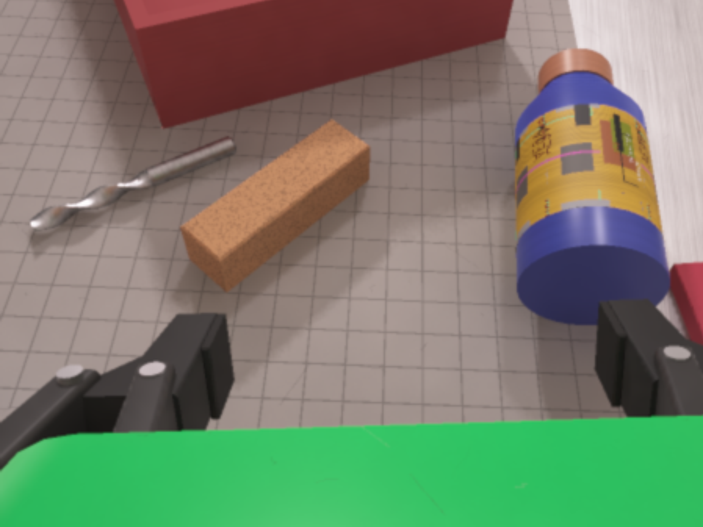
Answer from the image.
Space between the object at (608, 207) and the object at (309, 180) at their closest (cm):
5.5
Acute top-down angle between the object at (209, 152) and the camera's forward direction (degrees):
58
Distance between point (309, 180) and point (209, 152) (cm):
5.0
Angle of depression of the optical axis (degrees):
56
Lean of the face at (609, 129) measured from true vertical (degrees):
83
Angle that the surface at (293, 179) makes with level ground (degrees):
0
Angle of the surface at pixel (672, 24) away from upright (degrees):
90
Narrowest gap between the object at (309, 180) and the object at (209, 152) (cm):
2.6
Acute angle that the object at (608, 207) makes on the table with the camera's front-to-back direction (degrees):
6
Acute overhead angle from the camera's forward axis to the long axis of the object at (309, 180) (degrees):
43
